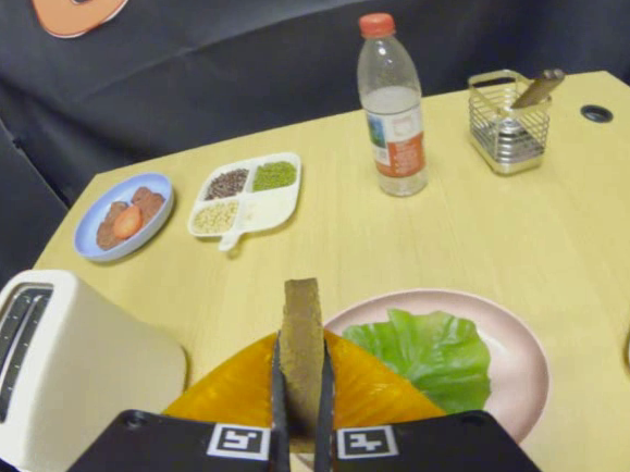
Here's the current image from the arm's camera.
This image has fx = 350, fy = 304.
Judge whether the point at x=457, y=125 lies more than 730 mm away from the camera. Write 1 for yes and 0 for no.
0
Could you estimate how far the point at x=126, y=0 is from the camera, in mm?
463 mm
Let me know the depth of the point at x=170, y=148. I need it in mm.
746 mm
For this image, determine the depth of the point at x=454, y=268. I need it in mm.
326 mm
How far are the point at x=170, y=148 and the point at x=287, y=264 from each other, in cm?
54.2 cm
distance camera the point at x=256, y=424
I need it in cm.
8.4 cm
